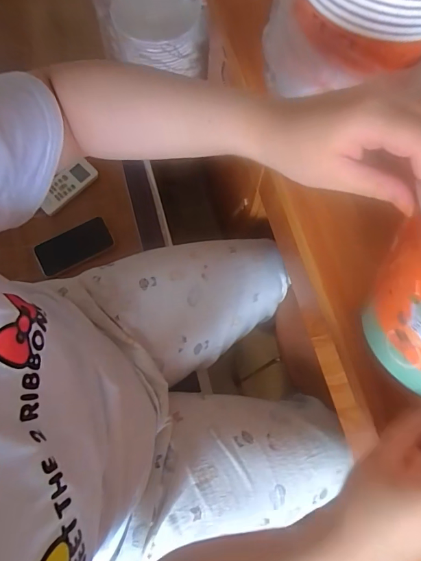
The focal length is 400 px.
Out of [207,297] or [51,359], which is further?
[207,297]

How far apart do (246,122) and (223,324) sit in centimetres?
37.7

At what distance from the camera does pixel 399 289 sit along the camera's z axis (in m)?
0.276

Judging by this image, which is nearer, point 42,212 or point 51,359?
point 51,359

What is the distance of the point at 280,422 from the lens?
1.885 feet

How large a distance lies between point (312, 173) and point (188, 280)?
345mm

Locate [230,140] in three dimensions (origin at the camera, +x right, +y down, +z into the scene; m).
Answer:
(0.016, -0.111, 0.315)

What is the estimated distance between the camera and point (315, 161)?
0.279 m

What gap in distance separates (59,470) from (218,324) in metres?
0.341

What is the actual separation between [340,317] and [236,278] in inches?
9.77

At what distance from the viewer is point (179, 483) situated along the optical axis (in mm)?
506

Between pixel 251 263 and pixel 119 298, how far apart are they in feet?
0.721

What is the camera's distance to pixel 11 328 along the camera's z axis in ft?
1.012

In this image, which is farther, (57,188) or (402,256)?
(57,188)

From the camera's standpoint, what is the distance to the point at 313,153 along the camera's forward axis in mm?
275

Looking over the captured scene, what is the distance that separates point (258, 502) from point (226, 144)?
0.448m

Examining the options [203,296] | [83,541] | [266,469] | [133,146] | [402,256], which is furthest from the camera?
[203,296]

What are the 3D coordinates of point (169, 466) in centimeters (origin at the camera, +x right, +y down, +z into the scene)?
(-5.4, 24.2, 51.7)

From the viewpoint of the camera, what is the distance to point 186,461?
0.521 meters

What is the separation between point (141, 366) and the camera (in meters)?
0.542

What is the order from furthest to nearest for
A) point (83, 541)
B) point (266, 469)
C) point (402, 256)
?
point (266, 469) → point (83, 541) → point (402, 256)

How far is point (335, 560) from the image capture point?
0.930 feet

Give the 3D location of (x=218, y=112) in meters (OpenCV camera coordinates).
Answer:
(0.006, -0.131, 0.309)
